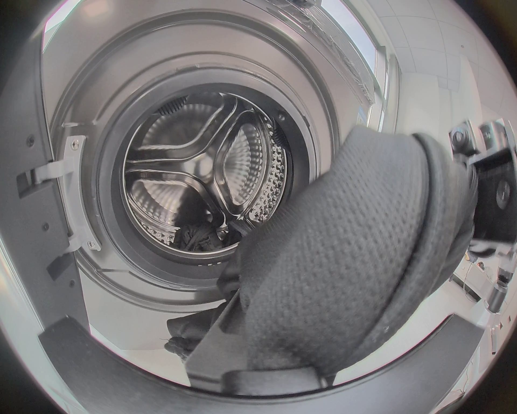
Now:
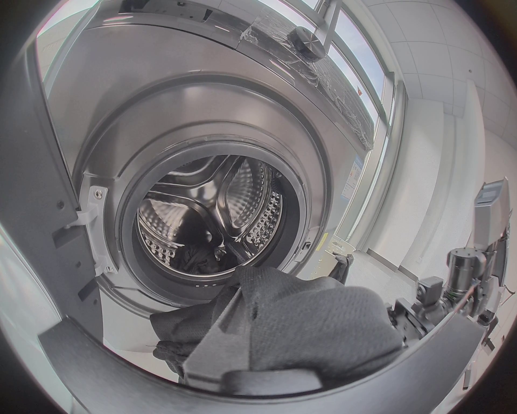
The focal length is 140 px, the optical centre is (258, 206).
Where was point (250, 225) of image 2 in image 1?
[251, 201]
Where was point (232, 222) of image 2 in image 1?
[232, 198]
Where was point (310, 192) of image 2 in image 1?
[318, 139]
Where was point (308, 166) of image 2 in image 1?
[313, 107]
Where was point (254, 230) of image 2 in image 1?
[257, 205]
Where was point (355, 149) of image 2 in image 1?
[358, 98]
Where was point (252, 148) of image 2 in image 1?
[250, 77]
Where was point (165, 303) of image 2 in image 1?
[162, 286]
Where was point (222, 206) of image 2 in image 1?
[221, 182]
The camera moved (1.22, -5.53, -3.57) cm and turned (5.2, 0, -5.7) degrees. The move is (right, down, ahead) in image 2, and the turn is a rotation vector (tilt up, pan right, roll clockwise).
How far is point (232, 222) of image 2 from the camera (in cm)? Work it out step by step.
Match in image 1: (232, 198)
Lens distortion: small
Corrected for the turn = (232, 198) rotated by (-5.2, 0, 5.7) degrees = (232, 208)
Parallax in y = 208 - 222 = -14 px
Pixels from centre = 208 - 206 = 2 px
Depth = (focal length · move down - pixels from centre · move ahead) / parallax = (140 · (-5.53) - 2 · (-3.57)) / (-14) = (-774.2 - (-7.14)) / (-14) = -767.06 / (-14) = 54.8 cm
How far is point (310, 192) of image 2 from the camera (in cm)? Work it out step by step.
Match in image 1: (318, 139)
Lens distortion: too large to triangulate
Depth by eye ≈ 25.5 cm
